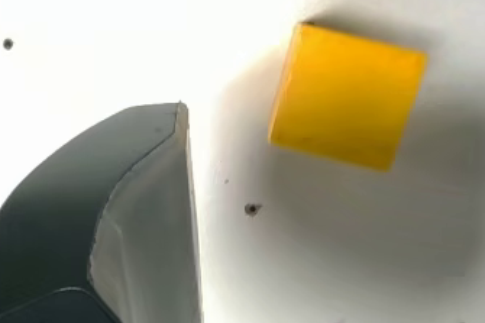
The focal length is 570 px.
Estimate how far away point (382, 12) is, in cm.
20.9
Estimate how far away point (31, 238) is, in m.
0.083
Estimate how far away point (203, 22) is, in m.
0.220
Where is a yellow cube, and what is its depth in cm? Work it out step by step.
Location: (348, 96)
Opposite edges: (279, 80), (408, 114)
Size in pixels = √((408 - 279)² + (114 - 80)²) = 133 px
Physical size ≈ 4.3 cm
Distance from the camera = focal length × physical size / size in pixels = 570 × 4.3 / 133 = 18.4 cm
